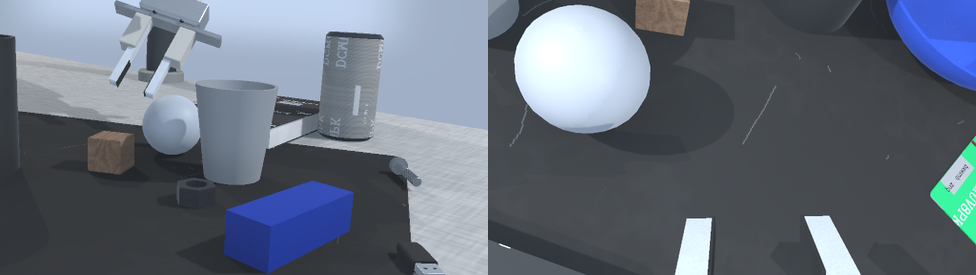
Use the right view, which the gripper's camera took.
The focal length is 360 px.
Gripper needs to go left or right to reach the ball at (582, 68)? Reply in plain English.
Horizontally, the ball at (582, 68) is offset from the gripper to the left.
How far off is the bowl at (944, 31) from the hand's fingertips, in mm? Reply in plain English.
The distance from the fingertips to the bowl at (944, 31) is 246 mm.
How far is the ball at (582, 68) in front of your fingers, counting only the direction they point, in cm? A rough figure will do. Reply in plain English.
Depth-wise, along the approach, the ball at (582, 68) lies in front of the fingers by 2 cm.
